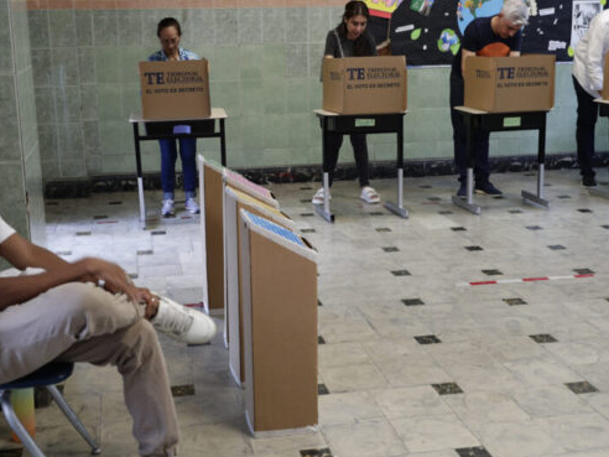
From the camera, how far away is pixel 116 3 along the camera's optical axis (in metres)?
7.21

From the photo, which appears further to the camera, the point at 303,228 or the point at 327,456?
the point at 303,228

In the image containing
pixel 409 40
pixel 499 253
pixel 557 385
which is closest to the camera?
pixel 557 385

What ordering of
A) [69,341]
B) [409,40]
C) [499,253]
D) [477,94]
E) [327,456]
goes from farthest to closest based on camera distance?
[409,40] → [477,94] → [499,253] → [327,456] → [69,341]

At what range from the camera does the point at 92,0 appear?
7.16m

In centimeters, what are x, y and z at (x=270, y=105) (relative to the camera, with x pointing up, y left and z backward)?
(116, 32, -773)

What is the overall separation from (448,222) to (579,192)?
1.68 meters

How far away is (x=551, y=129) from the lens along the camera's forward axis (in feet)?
27.4

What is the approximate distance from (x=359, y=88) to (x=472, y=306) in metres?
2.38

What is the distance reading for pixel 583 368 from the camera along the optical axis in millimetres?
3484

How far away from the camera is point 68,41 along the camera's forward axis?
23.4 ft

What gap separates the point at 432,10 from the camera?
25.4 ft

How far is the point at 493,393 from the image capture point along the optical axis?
3.25 metres

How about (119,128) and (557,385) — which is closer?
(557,385)

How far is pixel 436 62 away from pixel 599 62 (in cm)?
155

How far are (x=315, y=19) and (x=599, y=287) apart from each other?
408 centimetres

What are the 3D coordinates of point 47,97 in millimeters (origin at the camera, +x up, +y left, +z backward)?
(1158, 2266, -7185)

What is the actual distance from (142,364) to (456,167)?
583cm

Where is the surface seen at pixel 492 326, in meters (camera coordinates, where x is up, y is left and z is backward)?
(-0.47, -0.91, -4.00)

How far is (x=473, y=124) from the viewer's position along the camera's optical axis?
21.3 ft

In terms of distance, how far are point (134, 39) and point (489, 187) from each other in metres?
3.41

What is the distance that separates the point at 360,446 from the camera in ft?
9.28
